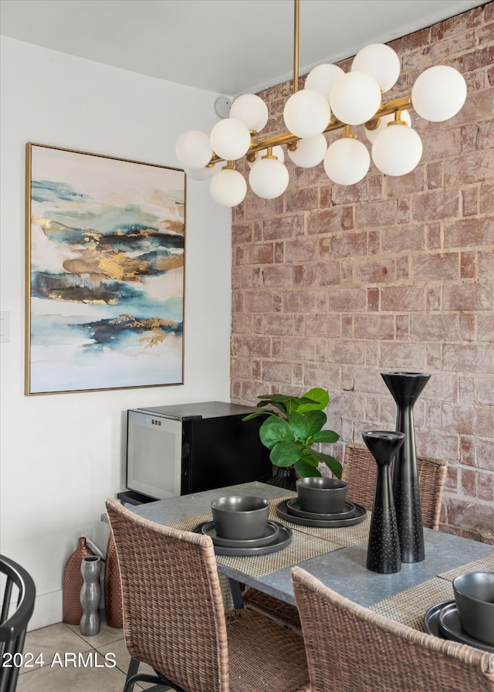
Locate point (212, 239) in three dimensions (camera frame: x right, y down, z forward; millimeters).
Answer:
(-180, -561, 3389)

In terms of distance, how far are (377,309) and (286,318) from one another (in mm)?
558

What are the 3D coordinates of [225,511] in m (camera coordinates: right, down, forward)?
(-0.06, 0.43, 1.69)

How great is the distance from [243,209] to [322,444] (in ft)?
4.25

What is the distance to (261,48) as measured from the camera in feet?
9.14

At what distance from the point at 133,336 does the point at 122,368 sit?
0.53 feet

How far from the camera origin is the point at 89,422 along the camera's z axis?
297 centimetres

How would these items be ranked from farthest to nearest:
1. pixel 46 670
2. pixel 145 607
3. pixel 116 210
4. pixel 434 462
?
pixel 116 210, pixel 46 670, pixel 434 462, pixel 145 607

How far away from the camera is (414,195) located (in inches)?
102

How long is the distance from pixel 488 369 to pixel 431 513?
0.59 m

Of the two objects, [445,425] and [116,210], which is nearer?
[445,425]

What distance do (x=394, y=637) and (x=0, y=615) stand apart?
697mm

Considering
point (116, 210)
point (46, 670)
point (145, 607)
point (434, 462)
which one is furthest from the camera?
point (116, 210)

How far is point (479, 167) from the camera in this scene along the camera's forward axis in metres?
2.37

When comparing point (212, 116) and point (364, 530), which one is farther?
point (212, 116)

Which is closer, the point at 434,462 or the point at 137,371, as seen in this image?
the point at 434,462

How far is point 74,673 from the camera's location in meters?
2.51

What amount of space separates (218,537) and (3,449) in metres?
1.39

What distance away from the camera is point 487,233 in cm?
234

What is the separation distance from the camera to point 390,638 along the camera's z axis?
1.04 meters

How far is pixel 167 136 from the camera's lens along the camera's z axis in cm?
319

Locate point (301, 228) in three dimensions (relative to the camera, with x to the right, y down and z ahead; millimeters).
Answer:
(260, -559, 3086)

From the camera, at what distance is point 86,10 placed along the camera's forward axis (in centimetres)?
244
